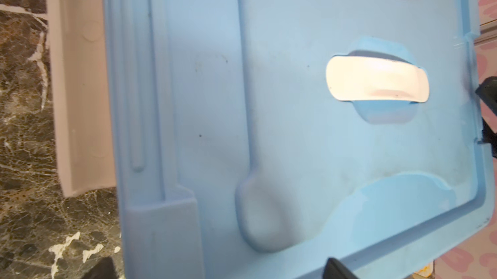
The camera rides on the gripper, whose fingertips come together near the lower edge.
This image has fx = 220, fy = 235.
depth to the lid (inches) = 4.6
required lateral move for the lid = right
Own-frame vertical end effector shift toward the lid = up
